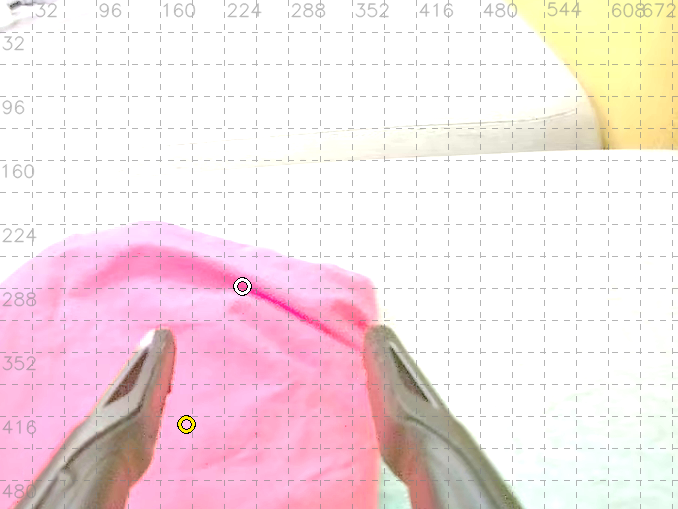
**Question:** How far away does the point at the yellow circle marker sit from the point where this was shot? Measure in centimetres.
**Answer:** 12.5 cm

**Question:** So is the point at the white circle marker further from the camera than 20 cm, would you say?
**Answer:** no

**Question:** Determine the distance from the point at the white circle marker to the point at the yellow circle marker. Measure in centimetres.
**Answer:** 5.6 cm

